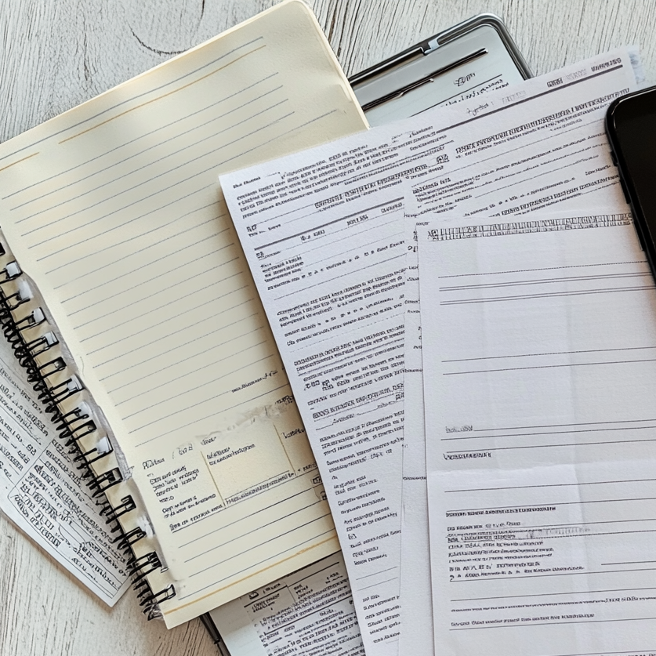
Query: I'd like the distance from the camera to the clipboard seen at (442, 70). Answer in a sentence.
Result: It's 31.2 centimeters away.
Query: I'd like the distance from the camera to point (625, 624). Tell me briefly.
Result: 31.0 centimeters from the camera.
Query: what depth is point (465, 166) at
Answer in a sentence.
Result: The camera is 30.8 centimeters from point (465, 166).
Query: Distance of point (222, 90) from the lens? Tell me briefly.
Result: Depth: 30.5 centimeters.
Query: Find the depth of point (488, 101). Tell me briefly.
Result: Close to 30.6 centimeters.
